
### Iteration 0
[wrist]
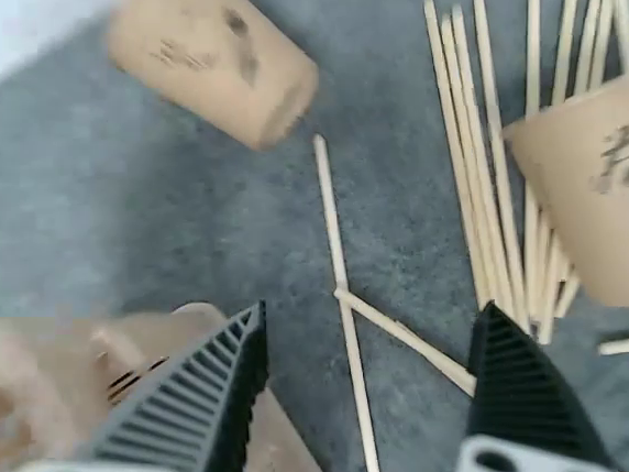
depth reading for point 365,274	24.8 centimetres
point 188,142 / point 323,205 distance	8.1 centimetres

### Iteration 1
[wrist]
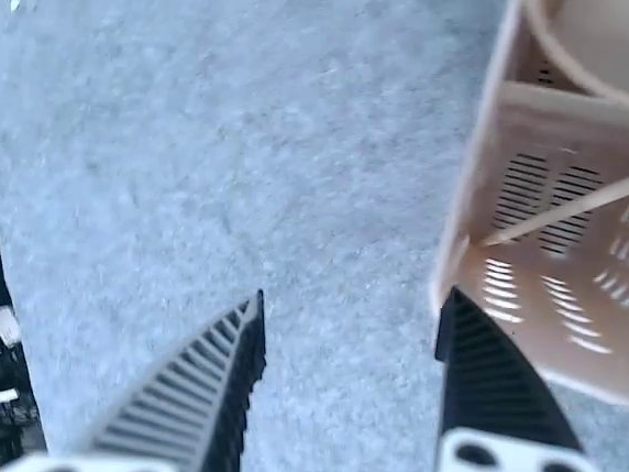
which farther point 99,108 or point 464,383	Point 99,108
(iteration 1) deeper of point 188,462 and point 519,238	Point 519,238
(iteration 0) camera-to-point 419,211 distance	24.5 centimetres
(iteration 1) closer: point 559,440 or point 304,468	Point 559,440
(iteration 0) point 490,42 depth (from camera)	24.1 centimetres
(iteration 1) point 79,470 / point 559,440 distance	7.2 centimetres
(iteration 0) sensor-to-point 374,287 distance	24.7 centimetres
